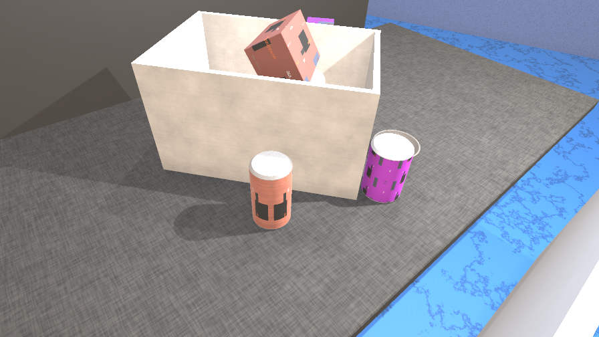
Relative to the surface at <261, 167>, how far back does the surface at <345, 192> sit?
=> 11.8 centimeters
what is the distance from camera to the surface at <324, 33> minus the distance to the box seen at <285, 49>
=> 17.6 centimeters
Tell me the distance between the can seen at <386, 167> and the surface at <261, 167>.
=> 21.2 centimeters
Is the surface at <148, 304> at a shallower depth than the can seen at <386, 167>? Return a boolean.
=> true
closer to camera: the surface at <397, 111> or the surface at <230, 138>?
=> the surface at <230, 138>
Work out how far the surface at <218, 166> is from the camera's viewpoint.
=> 63.2 centimeters
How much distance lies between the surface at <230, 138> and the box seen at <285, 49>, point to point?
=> 17.6 centimeters
